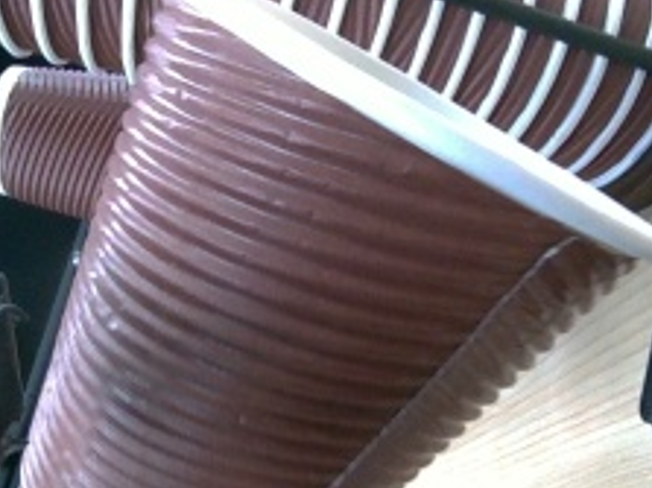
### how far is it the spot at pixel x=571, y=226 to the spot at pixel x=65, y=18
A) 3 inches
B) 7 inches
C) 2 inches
B

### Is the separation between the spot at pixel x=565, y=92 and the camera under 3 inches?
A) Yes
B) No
B

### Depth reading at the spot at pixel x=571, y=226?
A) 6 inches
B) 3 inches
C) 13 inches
B

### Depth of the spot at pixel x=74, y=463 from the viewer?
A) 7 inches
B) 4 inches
B

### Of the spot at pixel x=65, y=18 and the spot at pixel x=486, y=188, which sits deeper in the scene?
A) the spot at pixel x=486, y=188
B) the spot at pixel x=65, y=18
B

